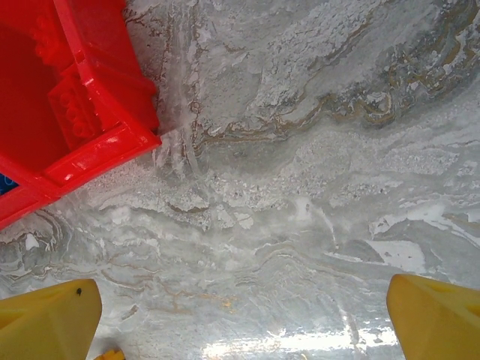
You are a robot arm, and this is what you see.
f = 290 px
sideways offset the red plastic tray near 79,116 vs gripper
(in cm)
left by 14
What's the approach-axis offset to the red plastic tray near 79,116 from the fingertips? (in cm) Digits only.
19
